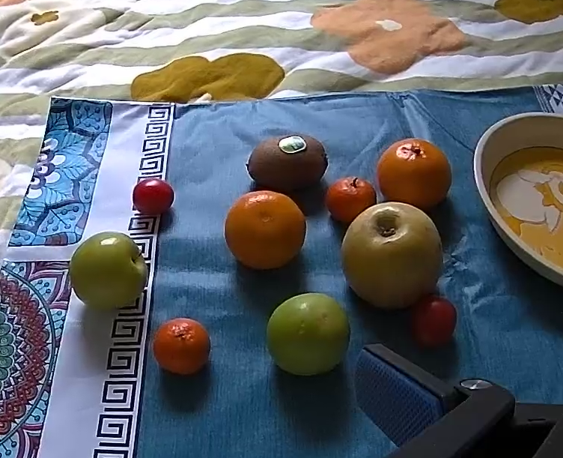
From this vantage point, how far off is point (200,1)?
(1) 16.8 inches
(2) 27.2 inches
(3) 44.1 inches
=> (3)
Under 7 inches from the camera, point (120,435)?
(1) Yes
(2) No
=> (2)
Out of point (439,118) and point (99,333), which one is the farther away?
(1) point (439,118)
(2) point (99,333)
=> (1)
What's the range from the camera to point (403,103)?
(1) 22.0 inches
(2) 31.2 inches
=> (1)
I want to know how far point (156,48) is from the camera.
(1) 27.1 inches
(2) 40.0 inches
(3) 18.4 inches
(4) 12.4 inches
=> (2)
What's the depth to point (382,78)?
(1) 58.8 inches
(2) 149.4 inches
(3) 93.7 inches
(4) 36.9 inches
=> (4)
